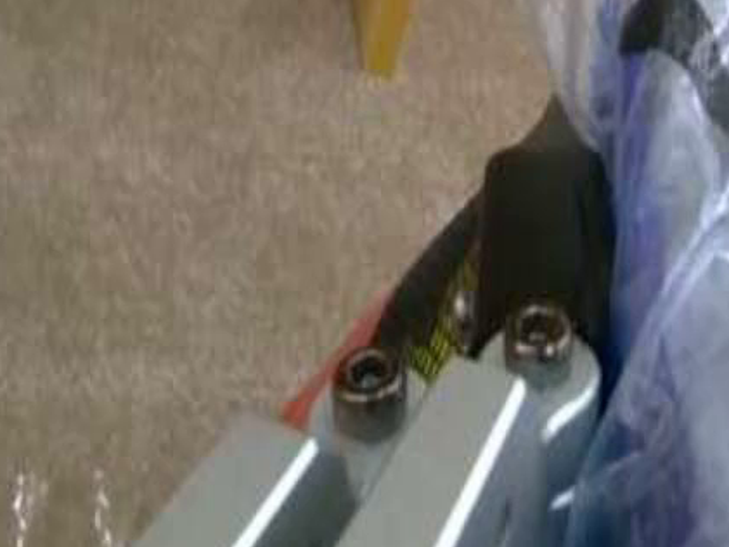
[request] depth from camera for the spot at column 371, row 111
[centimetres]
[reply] Its depth is about 67.7 cm.
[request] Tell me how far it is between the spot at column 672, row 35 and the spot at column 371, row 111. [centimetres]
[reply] They're about 57.0 cm apart.
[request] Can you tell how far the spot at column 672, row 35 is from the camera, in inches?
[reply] Depth: 4.4 in.
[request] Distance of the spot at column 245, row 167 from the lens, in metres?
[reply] About 0.625 m.
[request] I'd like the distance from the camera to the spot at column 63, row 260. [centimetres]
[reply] Roughly 56.3 cm from the viewpoint.
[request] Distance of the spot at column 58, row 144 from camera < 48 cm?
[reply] nope
